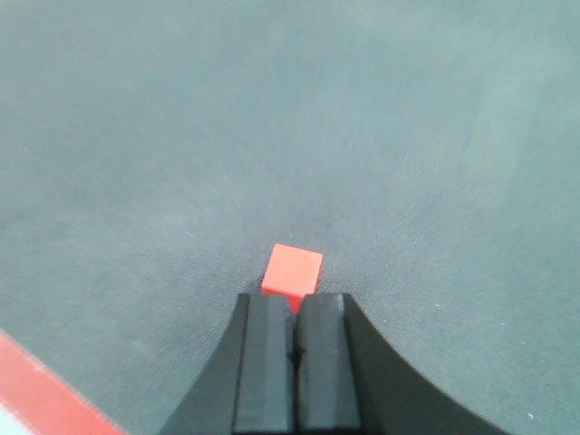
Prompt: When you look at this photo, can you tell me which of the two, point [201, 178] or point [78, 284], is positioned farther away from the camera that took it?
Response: point [201, 178]

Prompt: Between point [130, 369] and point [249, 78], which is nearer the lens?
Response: point [130, 369]

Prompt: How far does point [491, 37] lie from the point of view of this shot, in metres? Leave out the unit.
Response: 0.512

